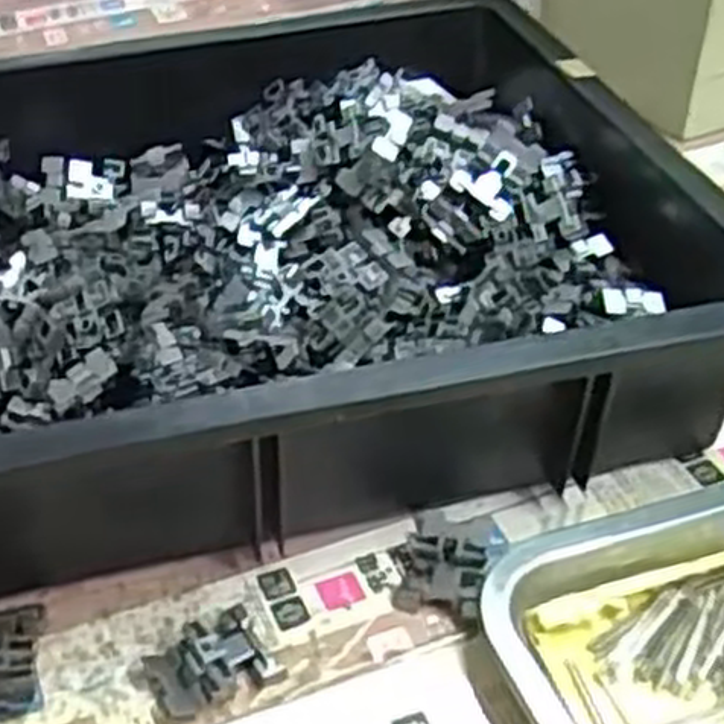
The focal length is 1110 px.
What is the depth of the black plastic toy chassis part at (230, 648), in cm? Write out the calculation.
Endpoints: (180, 670), (260, 642)
Real size ≈ 3.1 cm
Size in the image = √((260 − 180)² + (670 − 642)²) = 85 px
Distance = focal length × real size / size in the image = 1110 × 3.1 / 85 = 40.5 cm
